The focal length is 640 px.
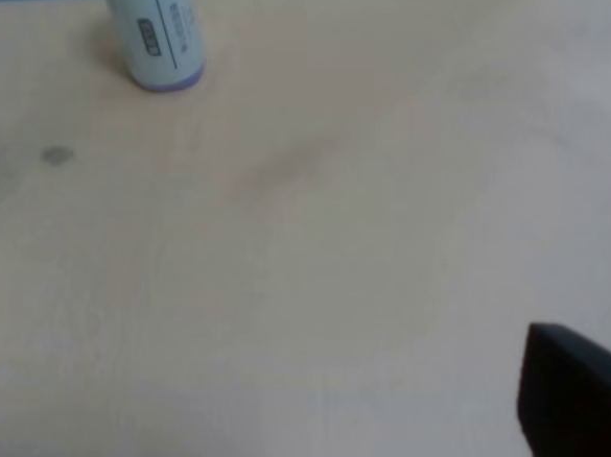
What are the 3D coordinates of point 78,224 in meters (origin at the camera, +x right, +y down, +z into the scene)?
(-0.162, -0.003, 0.464)

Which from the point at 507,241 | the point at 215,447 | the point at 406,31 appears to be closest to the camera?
the point at 215,447

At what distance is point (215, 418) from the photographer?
1.226 ft

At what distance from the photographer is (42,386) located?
0.392 m

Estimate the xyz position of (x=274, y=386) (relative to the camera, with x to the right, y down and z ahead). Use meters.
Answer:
(-0.019, 0.095, 0.383)

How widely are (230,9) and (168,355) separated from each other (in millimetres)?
349

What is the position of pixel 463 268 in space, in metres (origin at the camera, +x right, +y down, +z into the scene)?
(0.105, 0.027, 0.424)

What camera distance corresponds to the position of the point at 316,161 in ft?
1.602

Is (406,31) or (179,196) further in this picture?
(406,31)

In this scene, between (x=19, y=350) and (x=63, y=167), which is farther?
(x=63, y=167)

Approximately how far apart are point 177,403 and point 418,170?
23.7 centimetres

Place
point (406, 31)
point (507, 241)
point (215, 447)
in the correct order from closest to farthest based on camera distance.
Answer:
point (215, 447)
point (507, 241)
point (406, 31)

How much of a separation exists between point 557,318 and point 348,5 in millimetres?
349

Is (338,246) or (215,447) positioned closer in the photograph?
(215,447)

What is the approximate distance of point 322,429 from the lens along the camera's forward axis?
367 millimetres

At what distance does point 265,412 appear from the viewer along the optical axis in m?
0.374

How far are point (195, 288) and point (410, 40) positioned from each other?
0.972 feet

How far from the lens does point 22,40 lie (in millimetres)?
594

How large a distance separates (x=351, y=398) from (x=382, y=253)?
105 mm

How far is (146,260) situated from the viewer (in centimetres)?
44.3

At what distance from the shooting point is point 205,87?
0.544 metres

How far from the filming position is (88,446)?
369 mm

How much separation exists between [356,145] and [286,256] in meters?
0.114
